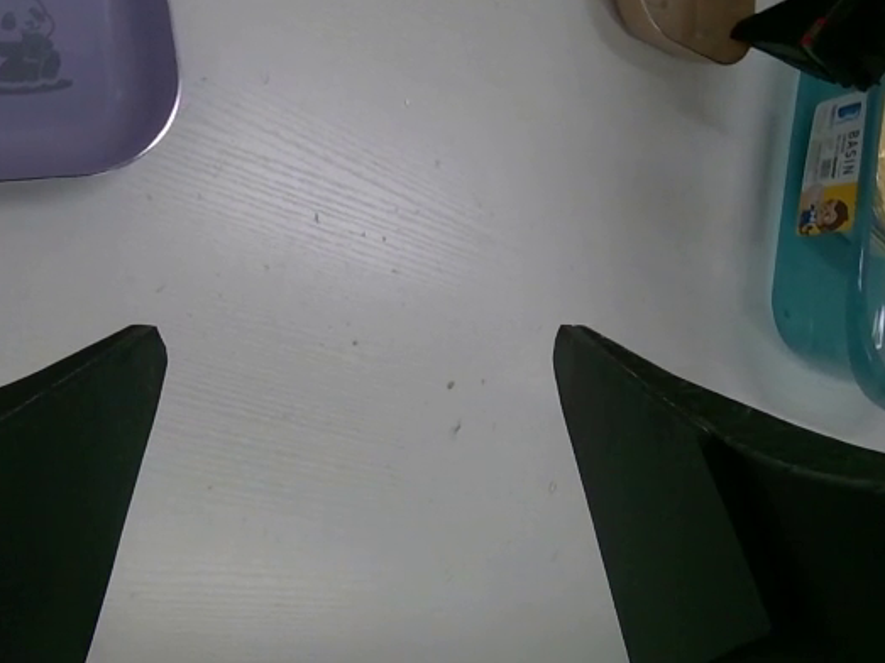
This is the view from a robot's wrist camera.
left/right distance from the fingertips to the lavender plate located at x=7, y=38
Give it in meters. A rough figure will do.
0.16 m left
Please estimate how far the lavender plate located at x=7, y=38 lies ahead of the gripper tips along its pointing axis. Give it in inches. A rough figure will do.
7 in
